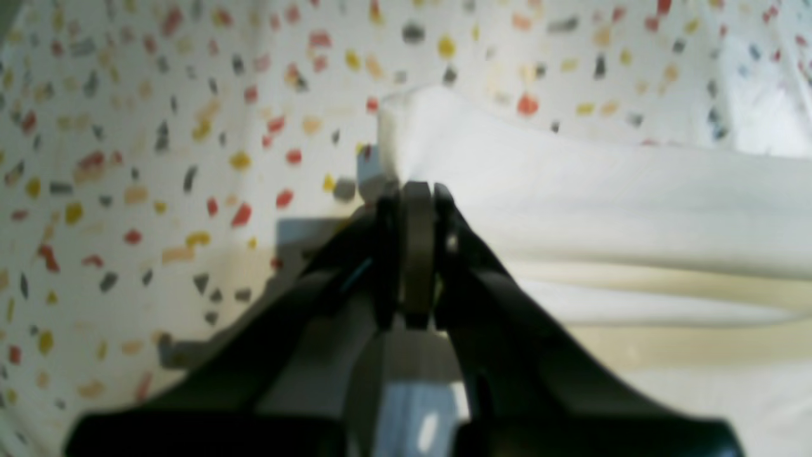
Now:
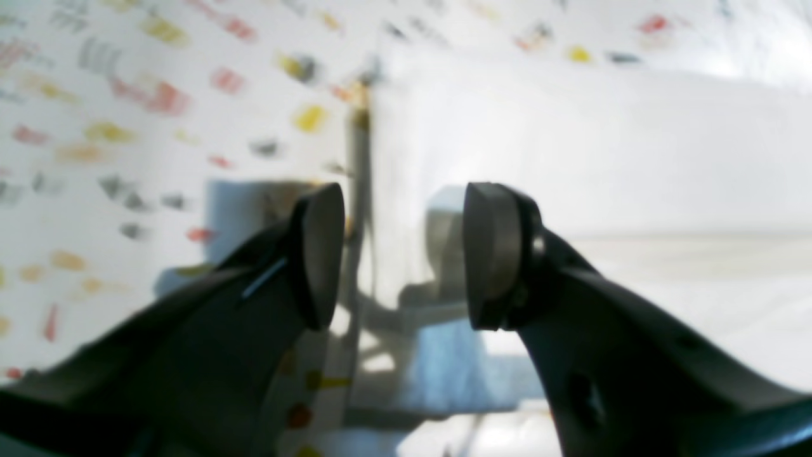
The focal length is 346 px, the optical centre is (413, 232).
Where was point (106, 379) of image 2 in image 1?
on the gripper
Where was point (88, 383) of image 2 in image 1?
on the gripper
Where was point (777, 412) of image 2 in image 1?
on the gripper
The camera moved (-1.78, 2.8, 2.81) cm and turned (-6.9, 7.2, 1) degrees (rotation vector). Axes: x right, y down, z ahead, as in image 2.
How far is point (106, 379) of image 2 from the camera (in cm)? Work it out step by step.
Same point in image 1: it moves with the camera, so can't triangulate
Depth by eye ~ 4.6 cm
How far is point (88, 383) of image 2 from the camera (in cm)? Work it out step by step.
Same point in image 1: it moves with the camera, so can't triangulate
Depth by eye ~ 4.5 cm
